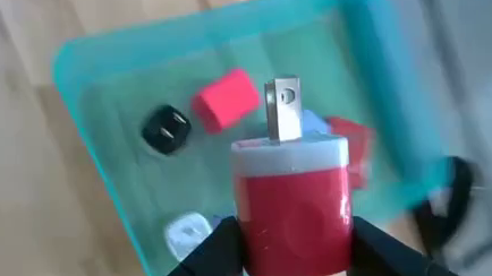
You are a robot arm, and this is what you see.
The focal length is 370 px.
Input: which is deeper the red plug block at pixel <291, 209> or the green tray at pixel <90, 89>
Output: green tray
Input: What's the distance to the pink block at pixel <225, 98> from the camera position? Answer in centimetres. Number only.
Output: 26
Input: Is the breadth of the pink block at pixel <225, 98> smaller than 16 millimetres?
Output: No
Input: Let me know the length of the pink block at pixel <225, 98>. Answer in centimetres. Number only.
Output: 5
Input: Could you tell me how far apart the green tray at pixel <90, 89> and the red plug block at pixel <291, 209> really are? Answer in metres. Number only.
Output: 0.22
